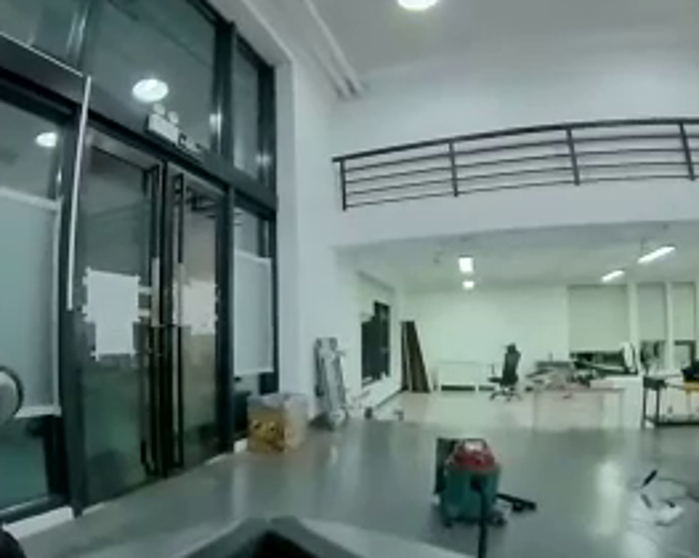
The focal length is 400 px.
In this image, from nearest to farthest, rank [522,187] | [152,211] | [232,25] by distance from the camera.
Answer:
1. [152,211]
2. [232,25]
3. [522,187]

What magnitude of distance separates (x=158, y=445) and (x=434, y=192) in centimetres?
456.9

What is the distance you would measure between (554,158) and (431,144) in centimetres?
160.9

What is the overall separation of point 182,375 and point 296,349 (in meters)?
1.659

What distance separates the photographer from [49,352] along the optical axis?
1889 millimetres

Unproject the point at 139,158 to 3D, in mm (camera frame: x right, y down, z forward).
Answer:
(-1516, -935, 2676)

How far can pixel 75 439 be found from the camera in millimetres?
1879

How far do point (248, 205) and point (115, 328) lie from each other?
7.313ft

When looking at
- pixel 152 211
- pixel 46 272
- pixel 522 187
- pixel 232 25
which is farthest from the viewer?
pixel 522 187

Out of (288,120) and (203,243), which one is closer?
(203,243)

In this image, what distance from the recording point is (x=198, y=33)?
12.148 feet

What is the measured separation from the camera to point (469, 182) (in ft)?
17.704

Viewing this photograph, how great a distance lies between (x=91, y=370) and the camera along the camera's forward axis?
2.130 m

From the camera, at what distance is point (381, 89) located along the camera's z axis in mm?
5999

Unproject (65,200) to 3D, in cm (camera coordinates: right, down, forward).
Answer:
(-170.4, -52.4, 206.3)

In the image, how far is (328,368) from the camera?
4.823 metres

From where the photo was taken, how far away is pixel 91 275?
2209 mm

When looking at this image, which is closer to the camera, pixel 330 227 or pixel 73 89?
pixel 73 89

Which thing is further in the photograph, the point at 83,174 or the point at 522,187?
the point at 522,187

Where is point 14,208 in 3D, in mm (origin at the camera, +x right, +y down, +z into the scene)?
(-1852, -451, 1780)

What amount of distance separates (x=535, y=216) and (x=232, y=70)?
389.2 cm

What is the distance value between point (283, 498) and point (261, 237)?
294.1 cm

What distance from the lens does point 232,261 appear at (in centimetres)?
367.6
